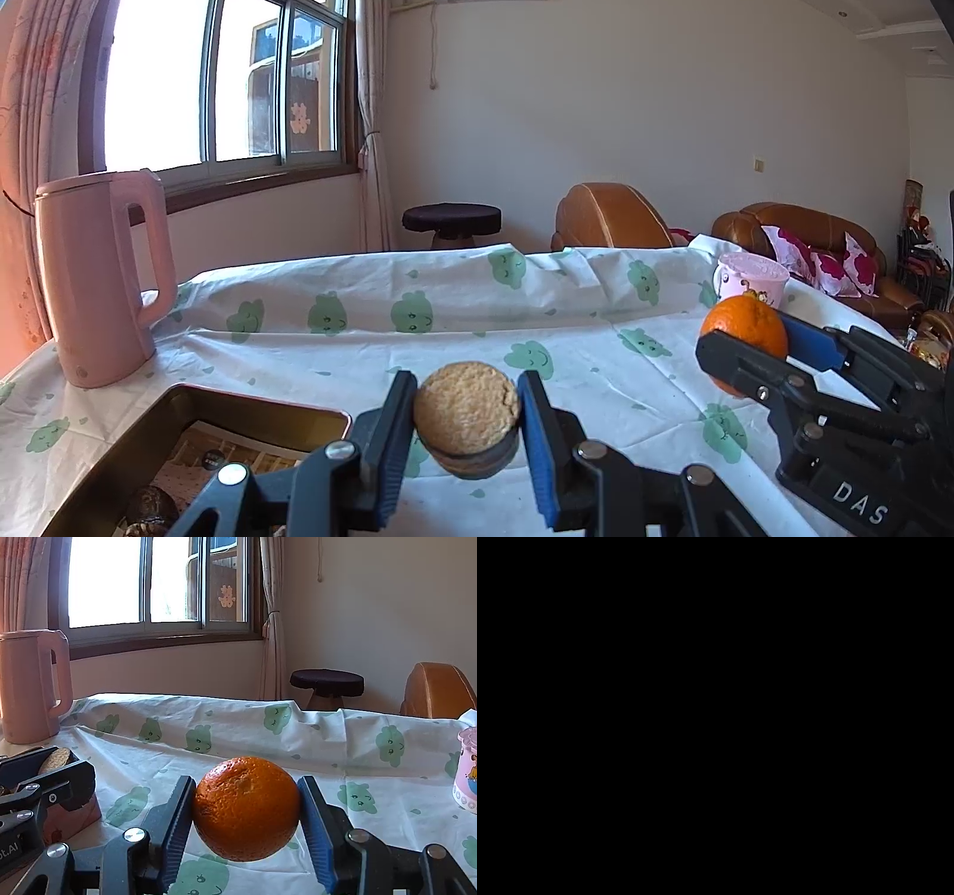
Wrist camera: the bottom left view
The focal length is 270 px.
<question>Is the orange @ (246, 808) more than 0.06 m wide, edge to edge?</question>
<answer>no</answer>
<question>How far away does the orange @ (246, 808) sit from the point where this was shot?</question>
<answer>0.095 m</answer>
